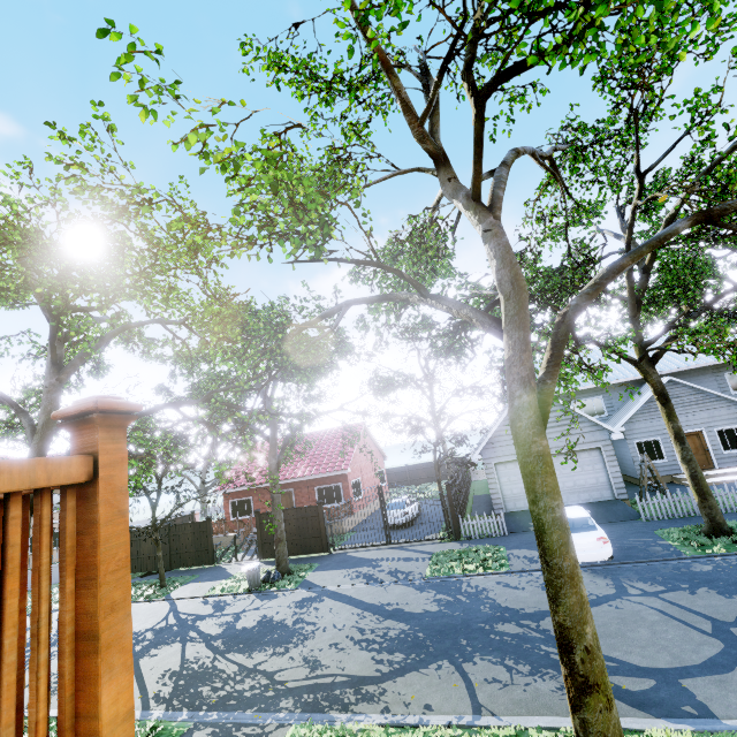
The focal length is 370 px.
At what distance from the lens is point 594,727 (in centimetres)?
446

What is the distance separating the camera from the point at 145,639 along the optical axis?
12.4m

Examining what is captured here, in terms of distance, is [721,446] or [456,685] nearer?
[456,685]

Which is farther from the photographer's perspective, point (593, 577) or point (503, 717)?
point (593, 577)

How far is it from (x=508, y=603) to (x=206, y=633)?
31.5 ft

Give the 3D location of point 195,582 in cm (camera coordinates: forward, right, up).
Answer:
(1817, -855, -1053)

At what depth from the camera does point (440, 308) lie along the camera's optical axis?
273 inches

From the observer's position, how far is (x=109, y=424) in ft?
3.39

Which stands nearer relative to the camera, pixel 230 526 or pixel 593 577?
pixel 593 577

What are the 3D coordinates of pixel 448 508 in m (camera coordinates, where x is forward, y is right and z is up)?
(17.61, 3.82, -6.69)

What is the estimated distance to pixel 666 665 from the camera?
6984 millimetres

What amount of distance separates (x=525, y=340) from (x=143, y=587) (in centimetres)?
2205

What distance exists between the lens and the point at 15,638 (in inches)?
30.5

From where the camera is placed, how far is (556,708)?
6422 millimetres

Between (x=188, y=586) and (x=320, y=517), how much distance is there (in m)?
6.88

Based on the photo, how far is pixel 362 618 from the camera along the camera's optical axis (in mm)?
11141

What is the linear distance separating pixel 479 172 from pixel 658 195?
7.97m

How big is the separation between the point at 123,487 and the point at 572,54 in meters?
6.39

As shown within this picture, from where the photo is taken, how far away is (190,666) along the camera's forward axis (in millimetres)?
10117

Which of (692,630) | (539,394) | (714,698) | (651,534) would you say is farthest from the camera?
(651,534)

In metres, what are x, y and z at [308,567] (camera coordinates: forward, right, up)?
(17.23, -2.83, -9.29)

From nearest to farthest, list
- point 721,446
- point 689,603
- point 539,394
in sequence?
1. point 539,394
2. point 689,603
3. point 721,446

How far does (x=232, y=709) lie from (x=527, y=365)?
9466mm
